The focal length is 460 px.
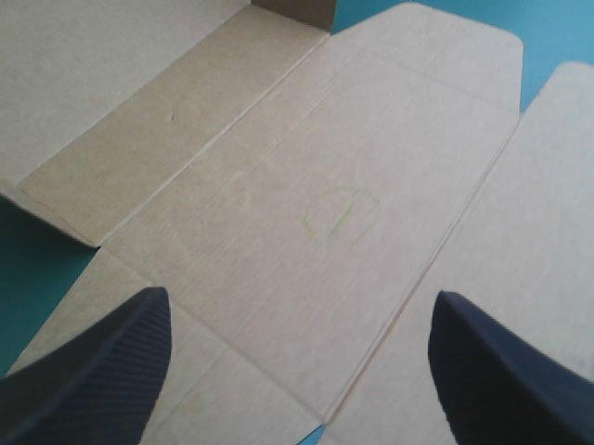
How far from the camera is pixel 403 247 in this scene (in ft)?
0.976

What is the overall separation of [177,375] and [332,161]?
0.183m

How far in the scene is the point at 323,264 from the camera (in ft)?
0.952

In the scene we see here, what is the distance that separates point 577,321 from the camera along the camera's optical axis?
26.3cm

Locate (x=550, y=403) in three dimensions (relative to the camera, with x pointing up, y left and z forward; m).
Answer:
(-0.031, -0.039, 0.072)

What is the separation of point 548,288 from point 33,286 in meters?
0.312

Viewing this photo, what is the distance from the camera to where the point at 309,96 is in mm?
396

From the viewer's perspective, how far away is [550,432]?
0.226 ft

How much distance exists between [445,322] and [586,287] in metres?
0.218

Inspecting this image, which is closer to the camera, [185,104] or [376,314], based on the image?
[376,314]

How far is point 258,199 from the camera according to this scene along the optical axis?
0.325m

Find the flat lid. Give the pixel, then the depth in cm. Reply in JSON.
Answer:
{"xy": [305, 186], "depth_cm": 33.2}

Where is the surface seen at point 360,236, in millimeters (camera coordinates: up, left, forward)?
(-24, -43, 303)

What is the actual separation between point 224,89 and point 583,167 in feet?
0.955

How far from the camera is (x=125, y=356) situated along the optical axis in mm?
94

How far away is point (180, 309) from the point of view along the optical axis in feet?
0.894

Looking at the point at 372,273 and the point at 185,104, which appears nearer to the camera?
the point at 372,273

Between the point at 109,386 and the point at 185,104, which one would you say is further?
the point at 185,104
